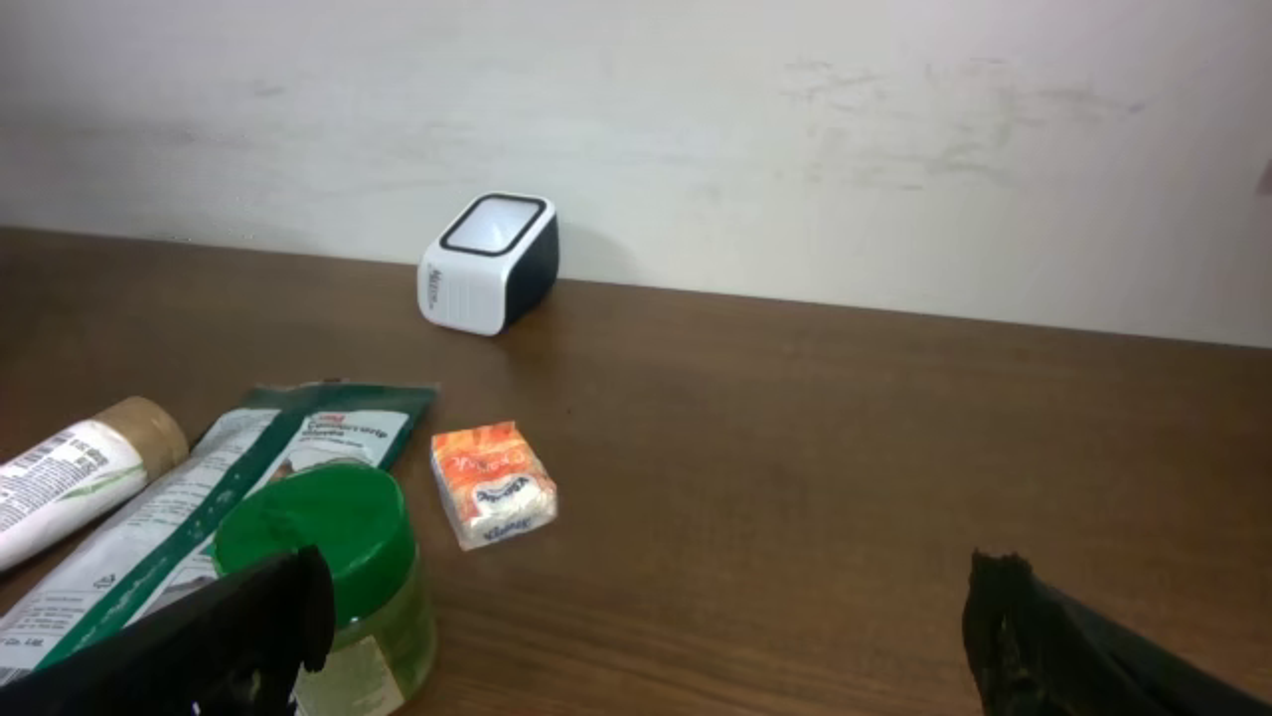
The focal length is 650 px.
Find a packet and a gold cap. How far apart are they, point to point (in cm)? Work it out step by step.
Packet: pixel (497, 486), depth ≈ 33.7 cm
Gold cap: pixel (134, 416), depth ≈ 35.8 cm
Difference across the image ≈ 21.2 cm
Depth difference = 35.8 - 33.7 = 2.1 cm
Distance = sqrt(difference across the image^2 + depth difference^2) = sqrt(21.2^2 + 2.1^2) = 21.3 cm
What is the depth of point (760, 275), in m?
0.61
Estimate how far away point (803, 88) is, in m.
0.53
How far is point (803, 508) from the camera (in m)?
0.36
